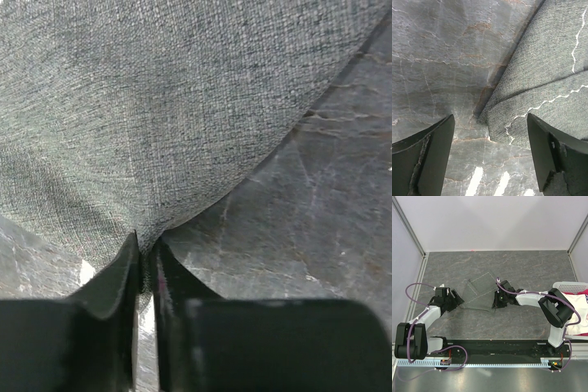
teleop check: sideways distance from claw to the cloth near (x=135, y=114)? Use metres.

0.004 metres to the left.

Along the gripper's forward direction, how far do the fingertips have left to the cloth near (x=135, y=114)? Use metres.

0.024 metres.

